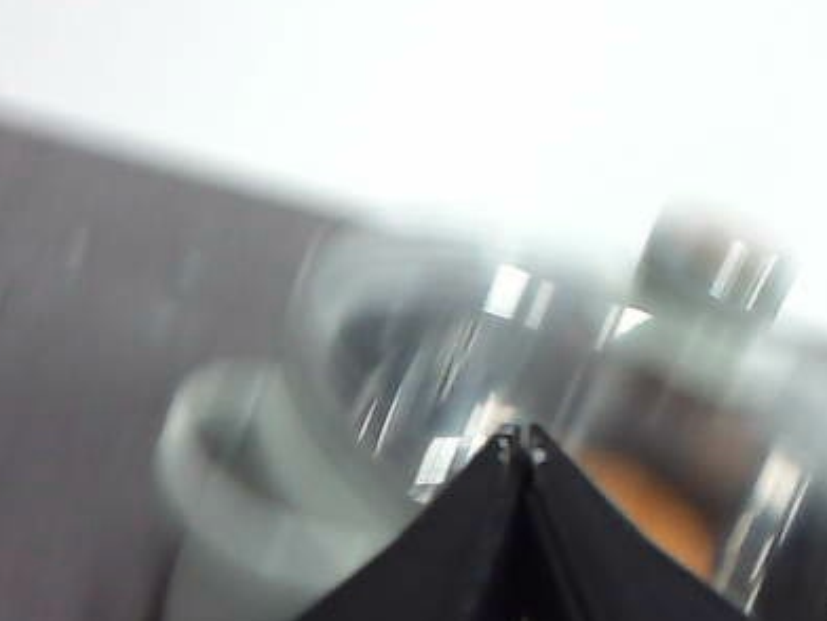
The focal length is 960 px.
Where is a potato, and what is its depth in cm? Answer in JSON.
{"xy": [657, 512], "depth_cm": 34.2}
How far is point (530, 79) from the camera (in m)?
0.838
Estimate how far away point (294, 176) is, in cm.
80.7
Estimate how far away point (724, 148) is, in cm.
93.2
